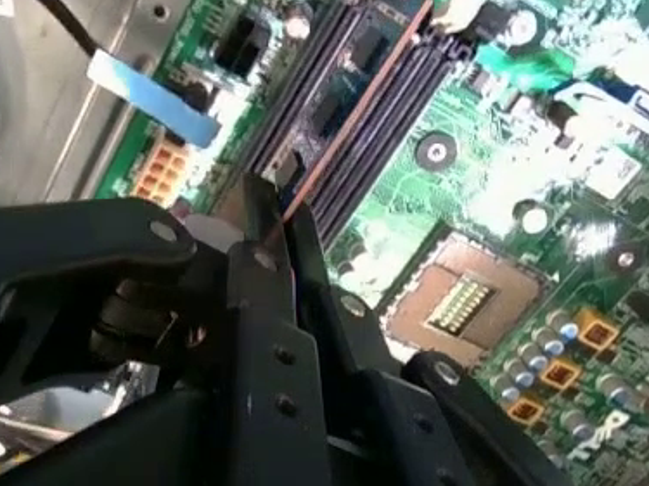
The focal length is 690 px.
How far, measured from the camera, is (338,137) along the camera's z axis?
0.184m

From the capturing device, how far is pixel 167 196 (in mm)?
185

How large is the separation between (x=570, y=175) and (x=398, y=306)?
0.211 feet

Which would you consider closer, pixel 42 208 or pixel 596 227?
pixel 42 208

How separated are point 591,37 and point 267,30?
0.289 ft

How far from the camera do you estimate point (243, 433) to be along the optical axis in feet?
0.242

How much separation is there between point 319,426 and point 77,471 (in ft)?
0.095

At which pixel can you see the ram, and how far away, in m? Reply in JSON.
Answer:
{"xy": [360, 111], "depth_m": 0.183}

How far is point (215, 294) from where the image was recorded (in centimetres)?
11.2

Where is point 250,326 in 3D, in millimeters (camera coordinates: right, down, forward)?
(-11, 12, 95)

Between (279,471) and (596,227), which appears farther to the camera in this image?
(596,227)

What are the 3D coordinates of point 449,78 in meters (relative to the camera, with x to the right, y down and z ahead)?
(0.033, -0.045, 0.191)

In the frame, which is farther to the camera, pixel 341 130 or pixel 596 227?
pixel 596 227

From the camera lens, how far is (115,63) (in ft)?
0.533

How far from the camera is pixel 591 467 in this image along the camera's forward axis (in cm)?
27.5

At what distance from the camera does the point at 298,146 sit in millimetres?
188

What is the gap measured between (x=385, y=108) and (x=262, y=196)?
0.054m

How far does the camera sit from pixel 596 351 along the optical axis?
9.68 inches
